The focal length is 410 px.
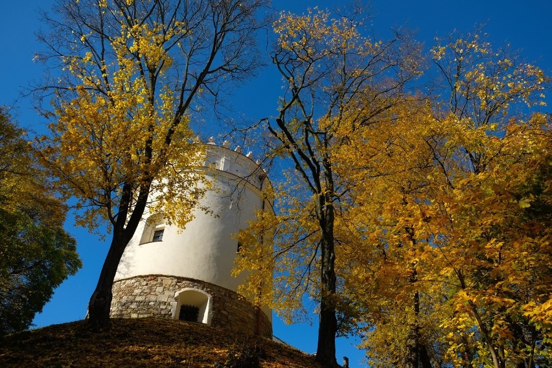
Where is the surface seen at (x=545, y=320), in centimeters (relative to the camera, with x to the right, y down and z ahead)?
(368, 187, 565)

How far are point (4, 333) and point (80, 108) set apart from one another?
609cm

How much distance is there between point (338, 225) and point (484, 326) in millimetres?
6317

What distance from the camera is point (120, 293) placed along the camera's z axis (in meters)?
14.8

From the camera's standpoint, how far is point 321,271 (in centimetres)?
1153

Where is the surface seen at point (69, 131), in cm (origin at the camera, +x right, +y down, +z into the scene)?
(-514, -131, 1027)

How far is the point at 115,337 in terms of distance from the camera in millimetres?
9508

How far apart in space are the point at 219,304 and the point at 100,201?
5998mm

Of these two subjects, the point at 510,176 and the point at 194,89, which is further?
the point at 194,89

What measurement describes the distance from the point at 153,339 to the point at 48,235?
12.9 m

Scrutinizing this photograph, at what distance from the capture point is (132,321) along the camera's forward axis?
11.6 meters

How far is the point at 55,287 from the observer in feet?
64.5

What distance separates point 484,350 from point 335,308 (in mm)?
3415

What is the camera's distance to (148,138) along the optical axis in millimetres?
11453

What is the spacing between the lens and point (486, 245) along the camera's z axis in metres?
6.45

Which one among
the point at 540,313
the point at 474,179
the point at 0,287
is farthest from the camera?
the point at 0,287

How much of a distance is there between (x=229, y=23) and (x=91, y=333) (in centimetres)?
1059

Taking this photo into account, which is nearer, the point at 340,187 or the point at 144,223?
the point at 340,187

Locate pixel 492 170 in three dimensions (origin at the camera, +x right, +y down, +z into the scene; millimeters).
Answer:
(4084, -251, 7801)

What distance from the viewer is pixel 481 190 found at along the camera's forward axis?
668 cm

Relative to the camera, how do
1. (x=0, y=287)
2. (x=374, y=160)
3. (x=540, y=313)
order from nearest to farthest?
(x=540, y=313) < (x=374, y=160) < (x=0, y=287)

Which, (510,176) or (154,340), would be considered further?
(154,340)

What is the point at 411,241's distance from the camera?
9.21 meters
